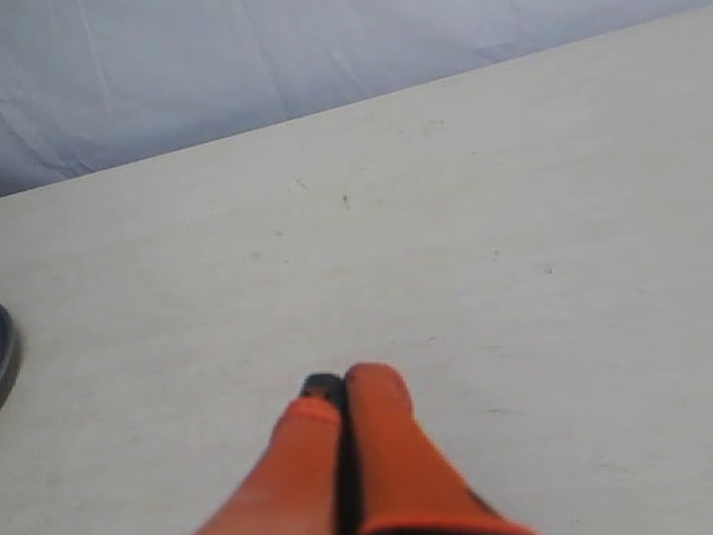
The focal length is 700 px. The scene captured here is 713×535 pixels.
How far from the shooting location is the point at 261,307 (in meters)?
0.457

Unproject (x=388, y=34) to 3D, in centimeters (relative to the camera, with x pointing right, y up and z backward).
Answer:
(3.2, 23.2, -68.7)

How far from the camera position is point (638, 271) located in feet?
1.273

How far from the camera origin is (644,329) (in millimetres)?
355

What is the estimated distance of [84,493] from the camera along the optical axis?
373mm

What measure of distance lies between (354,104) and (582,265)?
1.091 ft

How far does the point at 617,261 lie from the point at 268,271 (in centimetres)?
22.7

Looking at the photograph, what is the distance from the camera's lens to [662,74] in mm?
546

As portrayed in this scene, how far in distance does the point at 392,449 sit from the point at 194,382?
345mm

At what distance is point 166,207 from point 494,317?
0.336 m

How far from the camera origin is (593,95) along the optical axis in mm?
552

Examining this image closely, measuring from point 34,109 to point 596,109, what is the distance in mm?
575

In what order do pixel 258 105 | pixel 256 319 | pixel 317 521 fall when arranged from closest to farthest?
pixel 317 521 < pixel 256 319 < pixel 258 105

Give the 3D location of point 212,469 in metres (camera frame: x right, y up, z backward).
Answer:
(-0.073, -0.103, -0.361)

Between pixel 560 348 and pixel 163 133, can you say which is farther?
pixel 163 133

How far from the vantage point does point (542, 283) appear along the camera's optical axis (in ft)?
1.315

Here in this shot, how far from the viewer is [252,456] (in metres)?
0.360

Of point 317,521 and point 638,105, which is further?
point 638,105

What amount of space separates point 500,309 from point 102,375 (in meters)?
0.252

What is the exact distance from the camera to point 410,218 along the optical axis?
0.488 metres

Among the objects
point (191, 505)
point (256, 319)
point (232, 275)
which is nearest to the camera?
point (191, 505)

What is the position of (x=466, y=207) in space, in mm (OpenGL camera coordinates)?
(75, 42, -481)

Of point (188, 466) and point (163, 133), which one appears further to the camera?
point (163, 133)
